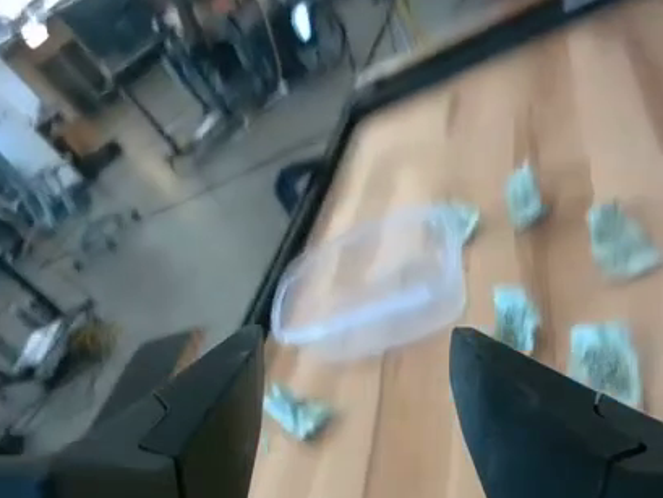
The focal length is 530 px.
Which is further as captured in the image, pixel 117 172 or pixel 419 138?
pixel 117 172

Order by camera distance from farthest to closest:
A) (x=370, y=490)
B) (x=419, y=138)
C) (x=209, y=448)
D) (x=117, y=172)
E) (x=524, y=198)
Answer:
(x=117, y=172) → (x=419, y=138) → (x=524, y=198) → (x=370, y=490) → (x=209, y=448)

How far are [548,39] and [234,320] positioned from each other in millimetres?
1915

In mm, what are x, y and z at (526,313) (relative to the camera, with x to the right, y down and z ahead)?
(112, 38, 307)

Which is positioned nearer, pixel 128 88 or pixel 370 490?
pixel 370 490

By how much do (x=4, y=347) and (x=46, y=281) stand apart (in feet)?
2.18

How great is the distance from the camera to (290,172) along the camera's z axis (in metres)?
0.63

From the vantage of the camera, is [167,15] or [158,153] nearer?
[167,15]

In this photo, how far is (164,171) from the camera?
15.494ft

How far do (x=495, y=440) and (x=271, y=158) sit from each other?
3.58 m

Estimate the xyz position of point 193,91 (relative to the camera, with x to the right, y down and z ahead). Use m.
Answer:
(-1.128, -1.282, 4.259)

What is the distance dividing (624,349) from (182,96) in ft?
15.37

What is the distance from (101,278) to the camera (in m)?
3.73

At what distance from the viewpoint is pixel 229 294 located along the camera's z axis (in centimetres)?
249.0

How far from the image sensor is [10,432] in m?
2.54

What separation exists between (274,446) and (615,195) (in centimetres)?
28.3

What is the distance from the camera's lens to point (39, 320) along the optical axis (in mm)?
3151

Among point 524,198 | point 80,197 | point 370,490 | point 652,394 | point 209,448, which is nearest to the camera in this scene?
point 209,448

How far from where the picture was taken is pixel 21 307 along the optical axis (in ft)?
10.69

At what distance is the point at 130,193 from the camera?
15.414 ft

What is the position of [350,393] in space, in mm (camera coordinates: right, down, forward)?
(13, 97, 353)

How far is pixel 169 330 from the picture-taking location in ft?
8.36

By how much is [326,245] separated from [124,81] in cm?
453.8
